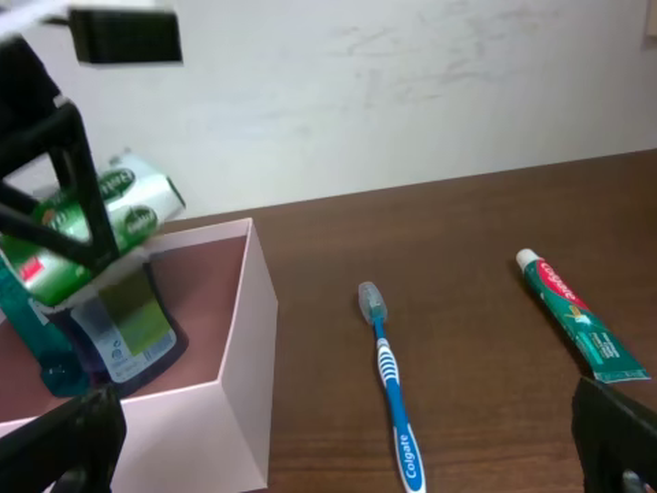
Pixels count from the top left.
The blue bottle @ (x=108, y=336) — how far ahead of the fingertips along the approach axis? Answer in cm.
Approximately 19.7 centimetres.
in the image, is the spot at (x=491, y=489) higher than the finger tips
No.
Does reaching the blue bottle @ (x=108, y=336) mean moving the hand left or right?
The answer is left.
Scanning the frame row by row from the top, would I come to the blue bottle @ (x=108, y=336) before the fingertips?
Yes.
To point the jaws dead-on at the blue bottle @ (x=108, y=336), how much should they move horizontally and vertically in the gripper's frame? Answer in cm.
Shift 16.9 centimetres left and 12.6 centimetres down.
